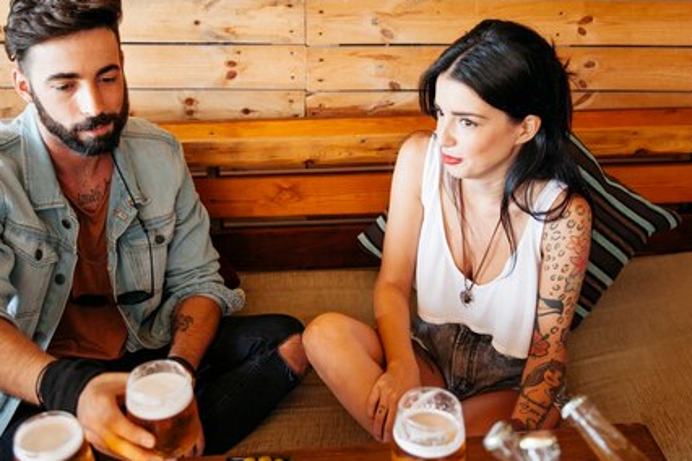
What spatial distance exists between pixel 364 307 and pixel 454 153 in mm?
745

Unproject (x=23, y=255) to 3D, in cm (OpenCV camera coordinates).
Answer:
(-76, 6, 197)

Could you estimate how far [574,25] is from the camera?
2.62 m

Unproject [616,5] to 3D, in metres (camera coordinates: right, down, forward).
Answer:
(0.83, -0.69, 2.60)

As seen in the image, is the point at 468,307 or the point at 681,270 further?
the point at 681,270

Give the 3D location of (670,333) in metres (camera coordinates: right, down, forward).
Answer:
(0.89, 0.28, 2.35)

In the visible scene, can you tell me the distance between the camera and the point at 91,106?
6.33ft

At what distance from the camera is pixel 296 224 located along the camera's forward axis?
2.92 meters

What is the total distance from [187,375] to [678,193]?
1948 millimetres

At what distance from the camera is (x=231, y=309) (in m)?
2.27

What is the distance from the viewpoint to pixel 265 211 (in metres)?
2.66

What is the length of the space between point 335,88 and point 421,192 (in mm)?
668

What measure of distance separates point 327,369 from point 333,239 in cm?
86

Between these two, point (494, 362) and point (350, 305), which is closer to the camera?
point (494, 362)

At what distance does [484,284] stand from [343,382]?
43cm

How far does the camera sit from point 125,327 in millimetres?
2192

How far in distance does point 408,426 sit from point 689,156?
2.01 m

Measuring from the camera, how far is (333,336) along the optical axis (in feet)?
6.41

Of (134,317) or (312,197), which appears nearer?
(134,317)

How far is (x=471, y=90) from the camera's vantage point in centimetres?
184

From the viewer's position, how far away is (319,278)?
8.70 feet
